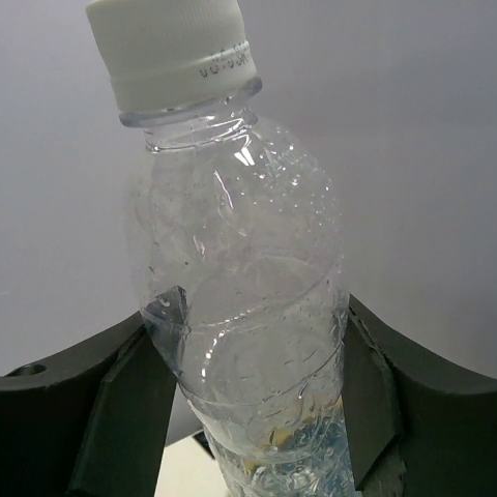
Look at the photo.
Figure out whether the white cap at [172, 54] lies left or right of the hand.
I'm going with left.
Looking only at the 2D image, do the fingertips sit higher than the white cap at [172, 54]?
No.
